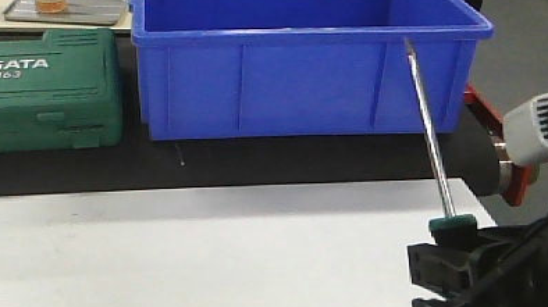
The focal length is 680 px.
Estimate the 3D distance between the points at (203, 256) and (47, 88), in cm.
32.4
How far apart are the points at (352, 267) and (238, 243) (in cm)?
13.8
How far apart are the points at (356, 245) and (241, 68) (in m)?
0.268
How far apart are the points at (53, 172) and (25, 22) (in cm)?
46.6
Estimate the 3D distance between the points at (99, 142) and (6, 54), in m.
0.221
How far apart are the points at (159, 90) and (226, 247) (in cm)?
22.7
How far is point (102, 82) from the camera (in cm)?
97.9
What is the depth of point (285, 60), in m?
0.917
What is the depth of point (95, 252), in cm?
83.3
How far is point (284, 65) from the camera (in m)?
0.921
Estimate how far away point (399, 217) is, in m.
0.895
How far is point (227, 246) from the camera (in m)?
0.840
